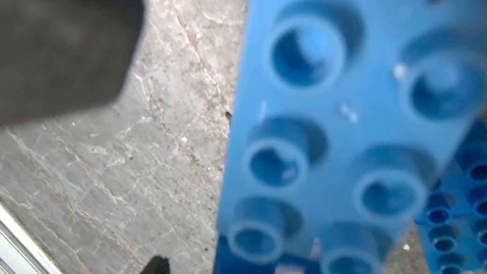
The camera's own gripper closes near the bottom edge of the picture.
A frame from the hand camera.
| fingertip-to-blue toy brick @ x=461, y=222 distance (inches) | 3 |
